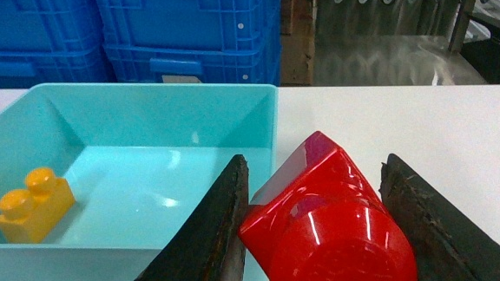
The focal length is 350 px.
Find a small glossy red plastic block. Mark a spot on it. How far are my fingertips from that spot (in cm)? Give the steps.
Where the fingertips would meet: pixel (313, 174), depth: about 10.1 cm
Small glossy red plastic block: pixel (319, 231), depth: about 6.7 cm
Ahead = object depth - fingertip depth = 6.7 - 10.1 = -3.4 cm
Right of the fingertips: about -0.2 cm
Down from the fingertips: about 0.4 cm
Total distance = sqrt(ahead^2 + right^2 + down^2) = sqrt((-3.4)^2 + (-0.2)^2 + 0.4^2) = 3.4 cm
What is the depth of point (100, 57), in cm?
70.1
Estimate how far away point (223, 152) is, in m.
0.48
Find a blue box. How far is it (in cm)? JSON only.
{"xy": [194, 8], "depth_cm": 63.3}
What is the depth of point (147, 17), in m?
0.65
